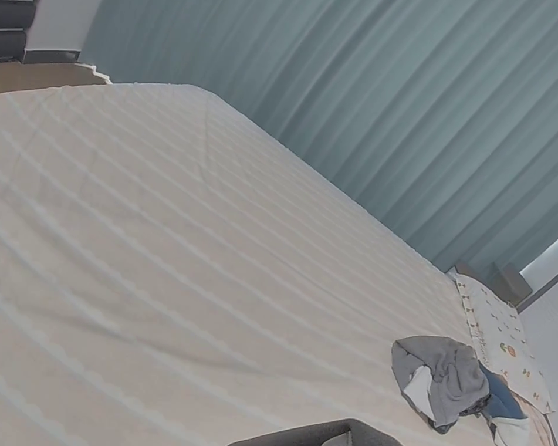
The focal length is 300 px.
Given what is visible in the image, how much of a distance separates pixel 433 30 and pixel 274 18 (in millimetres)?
824

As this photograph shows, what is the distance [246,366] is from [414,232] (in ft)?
4.913

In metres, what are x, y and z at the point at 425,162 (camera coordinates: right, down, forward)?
(0.769, -0.351, 1.531)

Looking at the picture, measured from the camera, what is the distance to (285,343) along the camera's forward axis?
51.9 cm

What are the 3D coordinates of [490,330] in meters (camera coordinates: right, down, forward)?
(0.798, 0.391, 0.927)

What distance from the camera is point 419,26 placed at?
52.59 inches

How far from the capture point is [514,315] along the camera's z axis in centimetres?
120.0

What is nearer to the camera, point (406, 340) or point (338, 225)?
point (406, 340)

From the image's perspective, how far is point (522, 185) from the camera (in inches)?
53.87

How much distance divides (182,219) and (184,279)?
162mm

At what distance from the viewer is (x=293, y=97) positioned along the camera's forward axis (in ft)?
5.488

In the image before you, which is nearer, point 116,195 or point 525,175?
point 116,195

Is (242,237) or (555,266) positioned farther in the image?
(555,266)

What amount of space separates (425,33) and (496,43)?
1.193ft

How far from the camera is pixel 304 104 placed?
5.469ft

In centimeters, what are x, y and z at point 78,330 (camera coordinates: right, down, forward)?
(-26.8, 12.4, 36.0)

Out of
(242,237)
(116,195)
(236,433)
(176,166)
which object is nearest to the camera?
(236,433)

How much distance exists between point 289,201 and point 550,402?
50.51 inches

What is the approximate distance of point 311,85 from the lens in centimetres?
162.1

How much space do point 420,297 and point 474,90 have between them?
1.137 m

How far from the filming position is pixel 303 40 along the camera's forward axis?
155.9 centimetres

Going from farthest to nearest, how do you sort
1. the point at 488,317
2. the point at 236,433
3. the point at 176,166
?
1. the point at 488,317
2. the point at 176,166
3. the point at 236,433

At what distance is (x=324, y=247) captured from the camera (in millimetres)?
884
